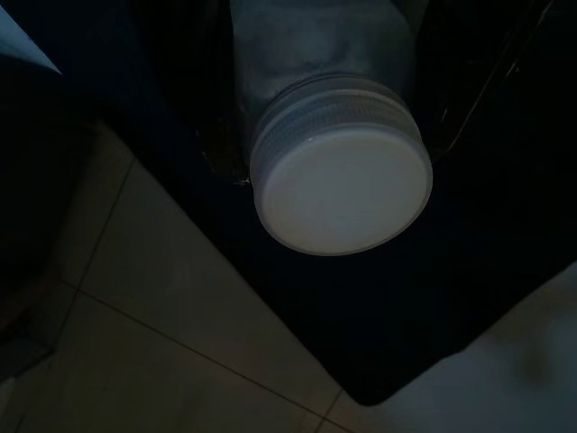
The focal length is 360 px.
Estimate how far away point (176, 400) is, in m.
0.775
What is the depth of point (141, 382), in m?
0.777
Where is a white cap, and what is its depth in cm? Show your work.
Pixel: (341, 171)
Edges: (255, 193), (421, 137)
Size in pixels = sqrt((421 - 255)^2 + (193 - 137)^2) = 175 px
True size: about 3.1 cm
Depth = focal length * true size / size in pixels = 360 * 3.1 / 175 = 6.4 cm
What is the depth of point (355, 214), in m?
0.070
